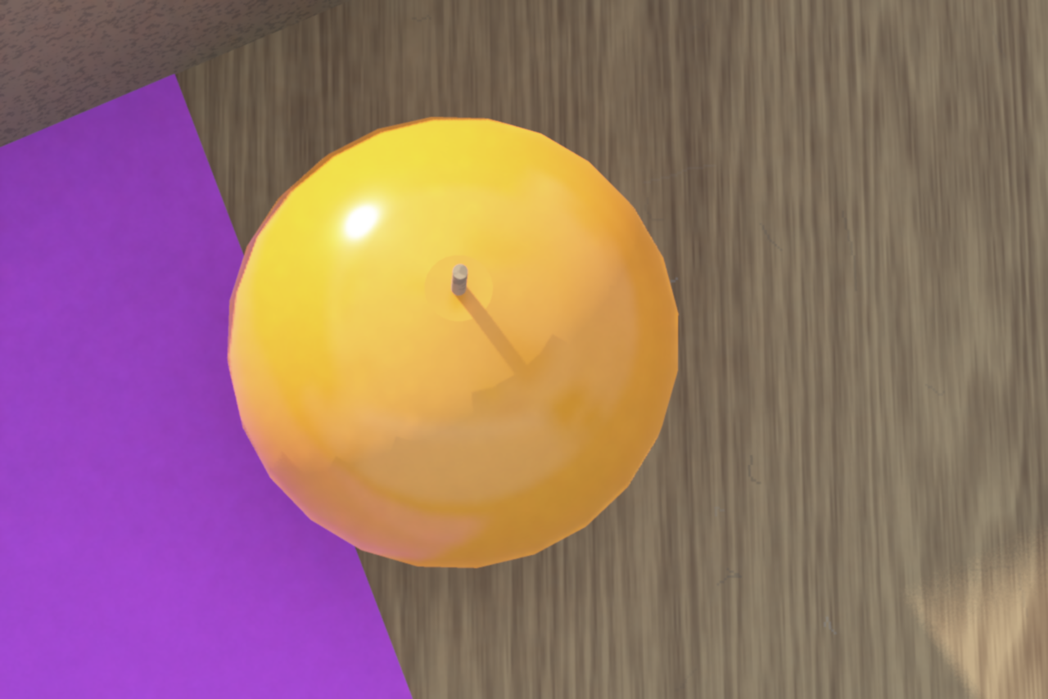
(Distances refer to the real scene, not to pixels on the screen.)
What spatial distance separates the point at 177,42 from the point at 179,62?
11 millimetres

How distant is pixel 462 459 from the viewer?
55.6cm

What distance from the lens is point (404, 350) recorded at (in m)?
0.552

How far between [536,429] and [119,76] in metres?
0.120

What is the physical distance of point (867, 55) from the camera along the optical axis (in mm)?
644

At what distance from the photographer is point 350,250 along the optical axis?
0.558 m

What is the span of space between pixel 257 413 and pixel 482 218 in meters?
0.052

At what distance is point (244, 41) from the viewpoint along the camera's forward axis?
637 mm

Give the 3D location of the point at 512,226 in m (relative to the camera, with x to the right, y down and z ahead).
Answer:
(-0.002, -0.020, 0.559)

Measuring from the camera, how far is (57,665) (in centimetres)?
60.8

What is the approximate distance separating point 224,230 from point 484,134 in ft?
0.248

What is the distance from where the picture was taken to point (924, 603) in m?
0.618

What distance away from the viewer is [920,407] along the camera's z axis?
627 mm

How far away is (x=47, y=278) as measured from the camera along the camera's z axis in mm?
625

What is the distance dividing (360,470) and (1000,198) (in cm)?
14.9

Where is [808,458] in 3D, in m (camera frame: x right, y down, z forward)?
(0.052, 0.020, 0.624)

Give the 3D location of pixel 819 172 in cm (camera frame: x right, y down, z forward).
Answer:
(5.5, -3.3, 63.8)

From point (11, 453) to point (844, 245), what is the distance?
0.159 meters
